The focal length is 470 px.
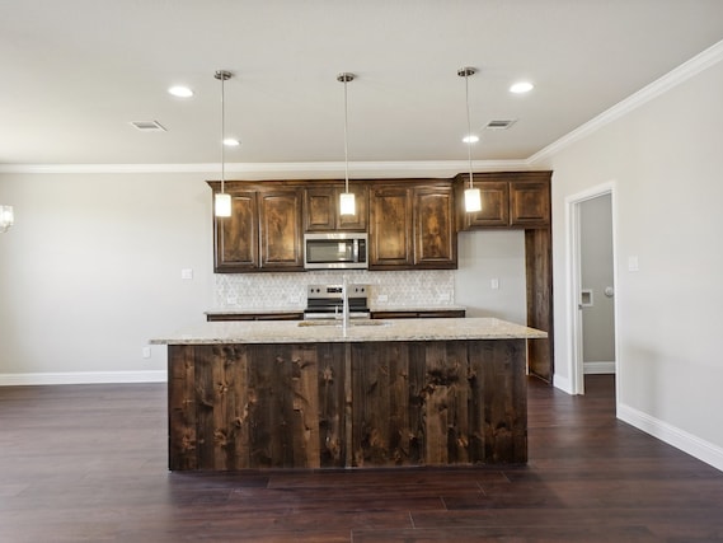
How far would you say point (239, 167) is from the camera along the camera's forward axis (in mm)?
5602

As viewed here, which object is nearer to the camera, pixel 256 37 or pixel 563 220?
pixel 256 37

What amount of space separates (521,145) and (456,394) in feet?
10.4

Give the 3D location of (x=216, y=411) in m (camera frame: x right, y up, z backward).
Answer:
(-0.93, -0.90, -2.99)

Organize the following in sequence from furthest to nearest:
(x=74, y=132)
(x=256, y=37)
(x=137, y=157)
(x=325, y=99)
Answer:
(x=137, y=157) → (x=74, y=132) → (x=325, y=99) → (x=256, y=37)

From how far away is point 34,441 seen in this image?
11.5ft

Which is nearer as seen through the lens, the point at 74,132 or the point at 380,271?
the point at 74,132

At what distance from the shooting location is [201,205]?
5.60 m

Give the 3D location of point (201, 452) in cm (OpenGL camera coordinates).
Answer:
(-103, -116, -298)

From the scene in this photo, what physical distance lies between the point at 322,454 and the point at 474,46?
268 cm

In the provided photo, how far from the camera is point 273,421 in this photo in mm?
3003

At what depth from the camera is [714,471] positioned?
9.76 ft

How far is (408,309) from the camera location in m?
5.21

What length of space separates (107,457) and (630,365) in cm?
405

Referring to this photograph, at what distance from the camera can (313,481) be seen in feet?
9.29

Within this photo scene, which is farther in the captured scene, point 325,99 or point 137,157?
point 137,157

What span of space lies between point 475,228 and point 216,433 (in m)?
3.62

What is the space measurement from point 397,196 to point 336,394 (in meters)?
2.93

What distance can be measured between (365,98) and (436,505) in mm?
2800

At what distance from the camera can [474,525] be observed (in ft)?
7.67

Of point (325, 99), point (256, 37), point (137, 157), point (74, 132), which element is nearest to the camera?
point (256, 37)

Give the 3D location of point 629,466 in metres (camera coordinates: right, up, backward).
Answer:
(1.71, -1.24, -3.07)

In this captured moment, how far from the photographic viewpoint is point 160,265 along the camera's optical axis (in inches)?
218
